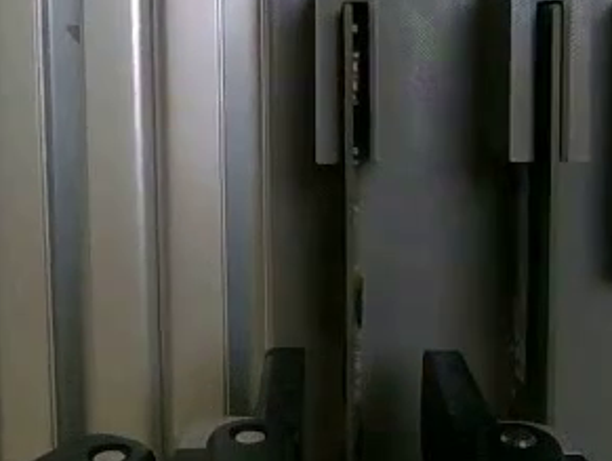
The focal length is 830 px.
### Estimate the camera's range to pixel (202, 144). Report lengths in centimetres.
Close to 18.4 cm.

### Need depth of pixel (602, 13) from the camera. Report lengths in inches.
Around 6.7 in.

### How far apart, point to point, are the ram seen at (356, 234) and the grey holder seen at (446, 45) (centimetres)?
I'd say 4.5 cm.

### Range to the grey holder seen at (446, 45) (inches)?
Its depth is about 6.8 in.

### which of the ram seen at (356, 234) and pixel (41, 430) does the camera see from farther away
It would be pixel (41, 430).

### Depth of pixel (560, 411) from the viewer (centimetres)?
About 18.7 cm.

